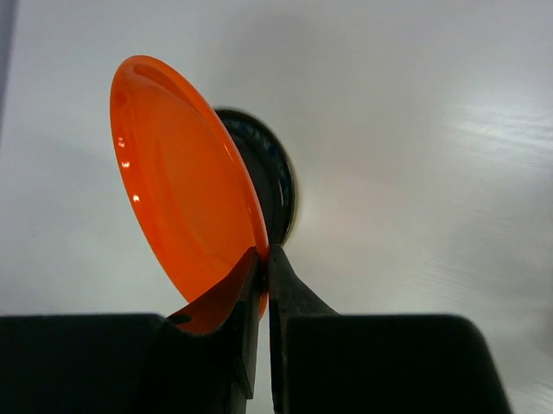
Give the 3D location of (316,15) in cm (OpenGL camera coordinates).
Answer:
(3.4, 17.1, -29.8)

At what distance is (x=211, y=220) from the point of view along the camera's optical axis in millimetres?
198

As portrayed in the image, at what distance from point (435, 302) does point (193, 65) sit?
1.040ft

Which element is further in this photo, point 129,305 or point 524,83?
point 129,305

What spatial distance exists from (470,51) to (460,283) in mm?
176

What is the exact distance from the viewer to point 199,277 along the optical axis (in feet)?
0.712

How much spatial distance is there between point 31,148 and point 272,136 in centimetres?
35.7

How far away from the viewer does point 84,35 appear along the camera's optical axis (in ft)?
1.334

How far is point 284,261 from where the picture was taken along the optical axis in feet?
0.397

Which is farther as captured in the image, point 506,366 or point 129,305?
point 129,305

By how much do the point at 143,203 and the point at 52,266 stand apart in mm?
308

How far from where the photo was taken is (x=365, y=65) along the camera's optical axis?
0.283m

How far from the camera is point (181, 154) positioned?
19.6 cm

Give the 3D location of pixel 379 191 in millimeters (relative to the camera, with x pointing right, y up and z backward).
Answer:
(84, 15, -281)

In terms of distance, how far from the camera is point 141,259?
1.250 ft

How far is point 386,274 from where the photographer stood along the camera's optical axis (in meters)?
0.281
